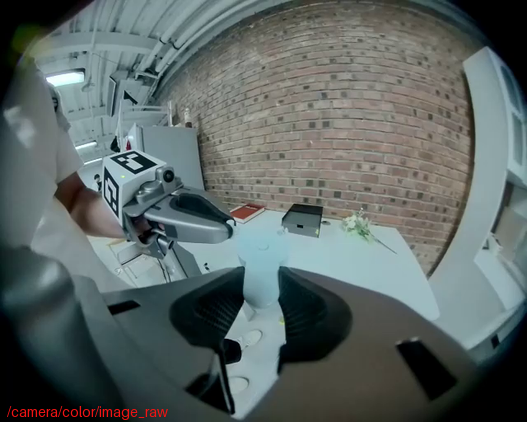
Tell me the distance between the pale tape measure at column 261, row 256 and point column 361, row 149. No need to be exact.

They're about 783 millimeters apart.

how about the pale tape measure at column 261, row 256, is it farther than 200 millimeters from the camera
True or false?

False

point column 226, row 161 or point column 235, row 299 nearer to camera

Point column 235, row 299, by the look of it.

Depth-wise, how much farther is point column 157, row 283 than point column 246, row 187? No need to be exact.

Approximately 187 millimeters.

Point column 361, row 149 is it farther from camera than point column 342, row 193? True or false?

False

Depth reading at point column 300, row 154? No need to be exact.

Roughly 719 millimeters.

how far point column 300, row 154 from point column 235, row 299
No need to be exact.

About 798 millimeters.

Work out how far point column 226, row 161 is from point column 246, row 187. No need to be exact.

Somewhere around 298 millimeters.

